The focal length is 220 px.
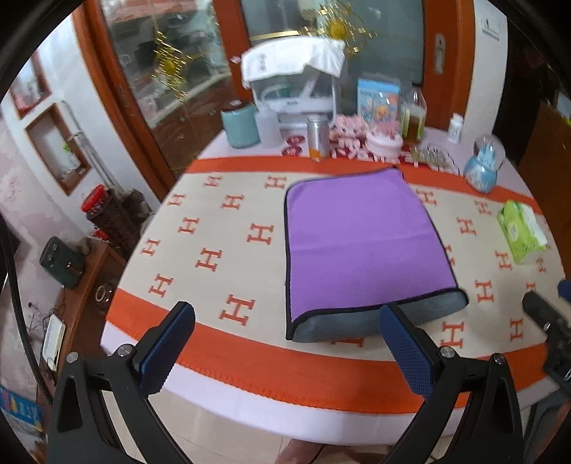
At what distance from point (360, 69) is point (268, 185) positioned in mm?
551

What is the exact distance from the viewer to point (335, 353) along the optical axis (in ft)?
0.879

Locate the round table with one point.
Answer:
[249, 368]

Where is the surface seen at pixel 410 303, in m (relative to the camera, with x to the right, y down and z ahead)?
(0.180, 0.087, 0.269)

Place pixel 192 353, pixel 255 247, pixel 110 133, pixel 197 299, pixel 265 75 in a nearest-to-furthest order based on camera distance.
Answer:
pixel 192 353, pixel 197 299, pixel 255 247, pixel 265 75, pixel 110 133

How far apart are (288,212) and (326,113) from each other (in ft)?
1.214

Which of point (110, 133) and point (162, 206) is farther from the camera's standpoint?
point (110, 133)

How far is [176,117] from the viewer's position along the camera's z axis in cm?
88.0

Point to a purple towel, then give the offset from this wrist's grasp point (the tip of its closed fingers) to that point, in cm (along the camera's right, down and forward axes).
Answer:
(360,238), offset (13.2, -4.1, 23.4)

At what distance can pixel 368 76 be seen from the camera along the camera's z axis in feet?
1.485

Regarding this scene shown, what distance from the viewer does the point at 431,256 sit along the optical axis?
0.321 meters

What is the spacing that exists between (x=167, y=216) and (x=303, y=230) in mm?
339

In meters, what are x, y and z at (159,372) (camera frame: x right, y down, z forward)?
(-0.053, 0.055, 0.069)

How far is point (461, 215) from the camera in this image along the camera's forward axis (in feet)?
1.195

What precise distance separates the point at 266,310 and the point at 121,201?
148.3 cm

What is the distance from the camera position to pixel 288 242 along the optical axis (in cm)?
38.2

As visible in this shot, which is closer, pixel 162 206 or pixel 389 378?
pixel 389 378

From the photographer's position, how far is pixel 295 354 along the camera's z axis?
0.907 ft

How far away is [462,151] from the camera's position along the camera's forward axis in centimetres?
50.1
